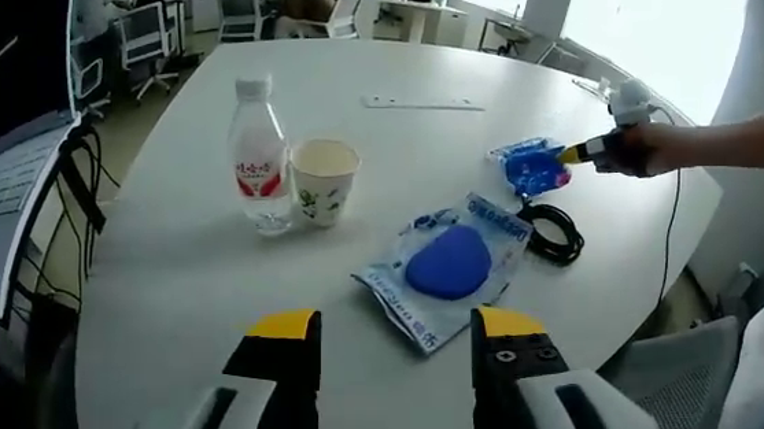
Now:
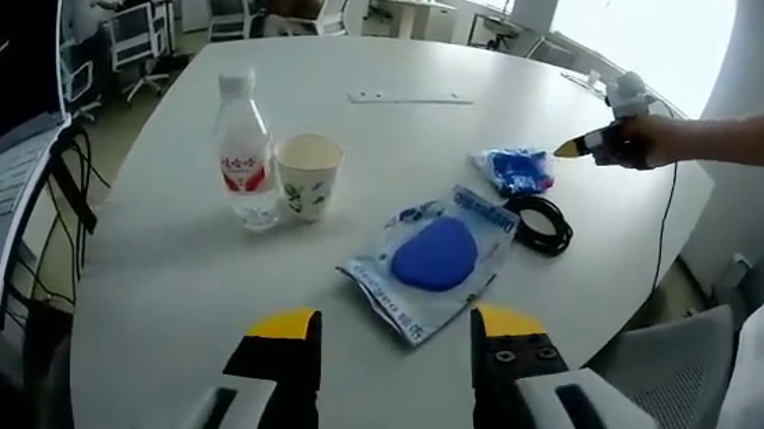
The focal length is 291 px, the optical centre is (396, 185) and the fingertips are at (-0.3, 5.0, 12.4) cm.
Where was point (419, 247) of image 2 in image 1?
[433, 255]
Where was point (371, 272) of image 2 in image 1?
[385, 279]
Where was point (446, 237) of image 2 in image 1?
[460, 245]
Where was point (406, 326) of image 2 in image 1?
[419, 335]
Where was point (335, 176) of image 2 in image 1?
[351, 182]
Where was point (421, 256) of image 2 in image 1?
[435, 264]
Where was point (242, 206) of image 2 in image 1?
[255, 211]
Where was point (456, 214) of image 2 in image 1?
[470, 222]
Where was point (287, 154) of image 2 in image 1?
[302, 159]
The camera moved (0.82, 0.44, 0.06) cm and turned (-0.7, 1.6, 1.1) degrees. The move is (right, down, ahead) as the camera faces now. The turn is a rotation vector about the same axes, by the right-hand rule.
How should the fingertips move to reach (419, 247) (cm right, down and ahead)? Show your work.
Match in image 1: (433, 255)
Lens distortion: small
Corrected for the turn = (433, 255) rotated by (0.7, -1.6, -1.1) degrees = (426, 250)
Shift in x = 426 - 419 = 7 px, too small to triangulate
Depth by eye ≈ 30.7 cm
Right of the camera = (x - centre x) * depth / focal length = (419 - 396) * 30.7 / 291 = 2.4 cm
Down from the camera = (y - centre y) * depth / focal length = (247 - 185) * 30.7 / 291 = 6.5 cm
From the fingertips = (right, down, depth) - fingertips = (2.4, 6.5, 30.7) - (-0.3, 5.0, 12.4) = (2.7, 1.5, 18.3) cm
Is that point where the fingertips would close? no
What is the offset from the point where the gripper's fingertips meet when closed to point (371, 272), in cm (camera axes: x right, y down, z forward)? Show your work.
Match in image 1: (385, 279)
Lens distortion: small
Corrected for the turn = (385, 279) rotated by (0.7, -1.6, -1.1) degrees = (379, 275)
Shift in x = 379 - 371 = 8 px, too small to triangulate
Depth by eye ≈ 27.1 cm
Right of the camera ≈ -2.5 cm
Down from the camera ≈ 8.3 cm
From the fingertips = (right, down, depth) - fingertips = (-2.5, 8.3, 27.1) - (-0.3, 5.0, 12.4) = (-2.2, 3.3, 14.7) cm
Is that point where the fingertips would close? no
